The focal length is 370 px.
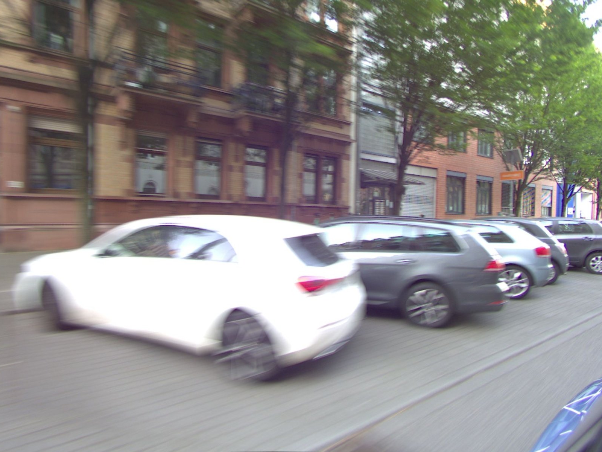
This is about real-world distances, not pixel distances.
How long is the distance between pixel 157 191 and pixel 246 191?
3.97 metres

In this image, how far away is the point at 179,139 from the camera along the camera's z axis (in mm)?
12075

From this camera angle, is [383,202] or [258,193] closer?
[258,193]

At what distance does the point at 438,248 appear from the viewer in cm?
526

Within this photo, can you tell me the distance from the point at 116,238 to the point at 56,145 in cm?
827

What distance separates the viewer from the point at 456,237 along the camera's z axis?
17.7 ft

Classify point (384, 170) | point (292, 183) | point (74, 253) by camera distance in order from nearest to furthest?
point (74, 253)
point (292, 183)
point (384, 170)

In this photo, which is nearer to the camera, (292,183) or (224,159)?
(224,159)

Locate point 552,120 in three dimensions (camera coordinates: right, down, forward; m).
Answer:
(11.75, -4.76, 18.30)

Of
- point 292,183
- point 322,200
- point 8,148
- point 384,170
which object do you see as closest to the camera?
point 8,148

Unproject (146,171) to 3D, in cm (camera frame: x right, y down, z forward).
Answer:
(-680, -232, 1594)

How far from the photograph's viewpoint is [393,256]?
5339mm

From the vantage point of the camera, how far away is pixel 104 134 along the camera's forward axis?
1062 cm

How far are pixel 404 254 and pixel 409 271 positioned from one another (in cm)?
23

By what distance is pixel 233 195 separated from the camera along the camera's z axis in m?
13.4

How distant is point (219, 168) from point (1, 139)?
6.35 metres

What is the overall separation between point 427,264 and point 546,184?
32618 mm

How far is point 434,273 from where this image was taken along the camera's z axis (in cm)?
517

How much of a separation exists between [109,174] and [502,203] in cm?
2558

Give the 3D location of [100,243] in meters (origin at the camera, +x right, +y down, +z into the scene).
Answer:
(-2.32, 0.19, 4.17)

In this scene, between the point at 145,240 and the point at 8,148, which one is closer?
the point at 145,240

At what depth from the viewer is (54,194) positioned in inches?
389

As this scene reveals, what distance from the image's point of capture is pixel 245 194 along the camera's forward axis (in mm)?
13700
